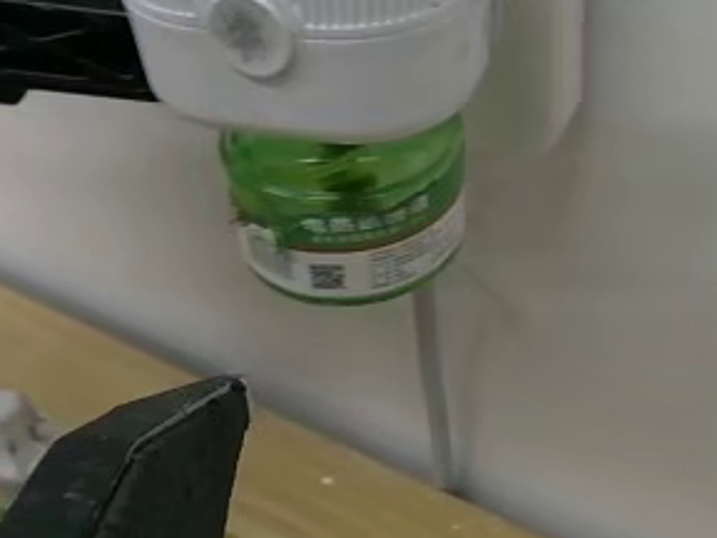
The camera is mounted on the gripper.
Query: Which sits closer to the camera, the surface at (x=409, y=402) or the surface at (x=58, y=297), in this frame?
Result: surface at (x=409, y=402)
Query: I want to know how far the surface at (x=392, y=120) is from the camera. [inches] No need to be exact. Leave out the unit.
Result: 6
Query: Find the depth of the surface at (x=262, y=200). [inches] No need to be exact. Leave out the unit.
Result: 7
Query: please estimate depth for the surface at (x=163, y=496)
[inches] No need to be exact. Leave out the unit.
Result: 3
Query: What is the direct line distance between the surface at (x=262, y=200) and the surface at (x=409, y=217) in inches? No need to be exact. Leave out the unit.
Result: 1
Query: Which is further off, the surface at (x=409, y=217) or the surface at (x=656, y=205)?
Result: surface at (x=656, y=205)
